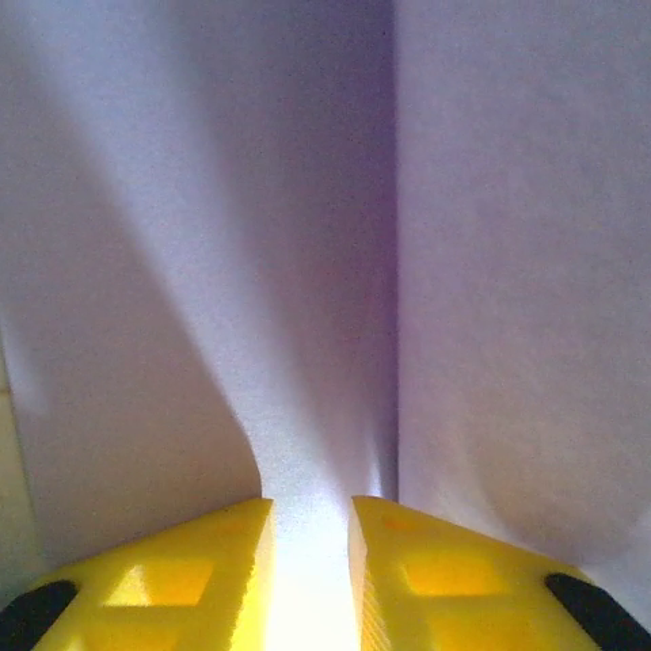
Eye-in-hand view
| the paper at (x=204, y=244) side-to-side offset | 0.5 in to the left. |
